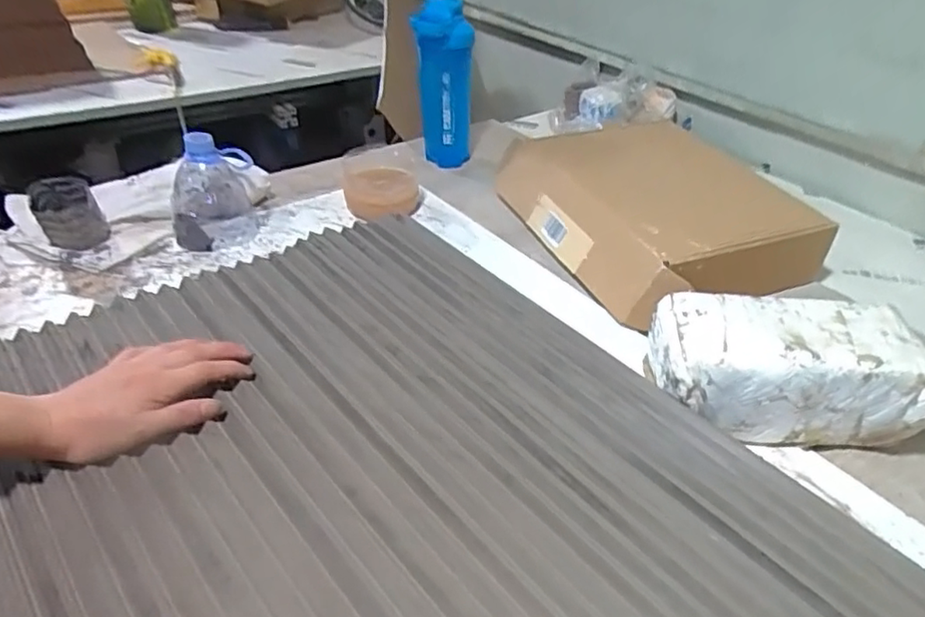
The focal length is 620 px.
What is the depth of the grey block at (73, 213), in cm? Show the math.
Edges: (49, 178), (87, 250)
True size ≈ 10.0 cm
Size in pixels = √((87 − 49)² + (250 − 178)²) = 81 px
Distance from the camera = focal length × true size / size in pixels = 620 × 10.0 / 81 = 76.5 cm
